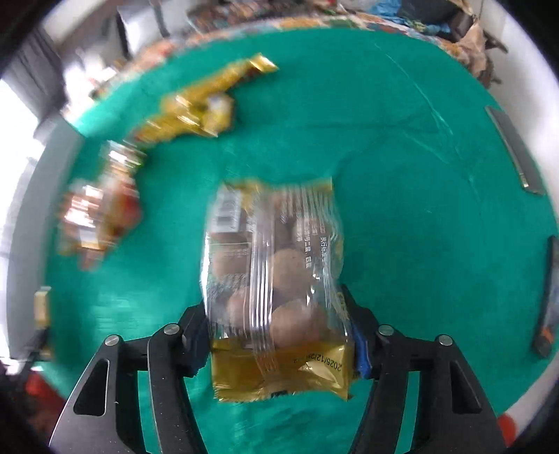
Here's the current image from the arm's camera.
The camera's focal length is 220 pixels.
which of the spot at pixel column 179, row 297 and the spot at pixel column 189, row 371 does the camera see from farther away
The spot at pixel column 179, row 297.
need distance the spot at pixel column 445, row 312 to the spot at pixel column 414, row 191
11.2 centimeters.
i need the depth for the spot at pixel column 300, row 147
19.9 centimeters.
Estimate the camera's range to the spot at pixel column 414, row 191.
16.8 centimeters.
Estimate how far the spot at pixel column 165, row 341 lies from the spot at pixel column 420, row 319 in the physical scene.
17.5 centimeters.
Please determine whether the spot at pixel column 420, row 319 is closer to the camera than the spot at pixel column 165, row 341. Answer yes or no.
No.
Guess how far the spot at pixel column 445, row 312 is from the lens.
13.1 centimeters.
